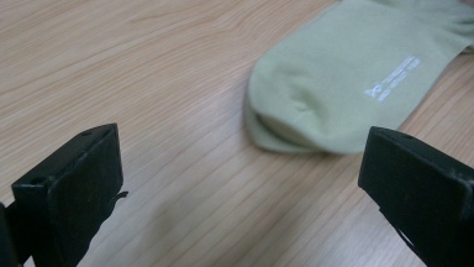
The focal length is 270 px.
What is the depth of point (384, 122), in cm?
14.7
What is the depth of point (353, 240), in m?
0.118
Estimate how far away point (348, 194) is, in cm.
12.7
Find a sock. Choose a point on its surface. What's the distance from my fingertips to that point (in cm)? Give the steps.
Where the fingertips would meet: pixel (238, 146), depth ≈ 11.4 cm
Sock: pixel (343, 78), depth ≈ 15.8 cm
Forward = object depth − fingertip depth = 15.8 − 11.4 = 4.4 cm
Right of the fingertips ≈ 6.6 cm
Down from the fingertips ≈ -3.7 cm
Distance = √(forward² + right² + down²) = √(4.4² + 6.6² + (-3.7)²) = 8.8 cm
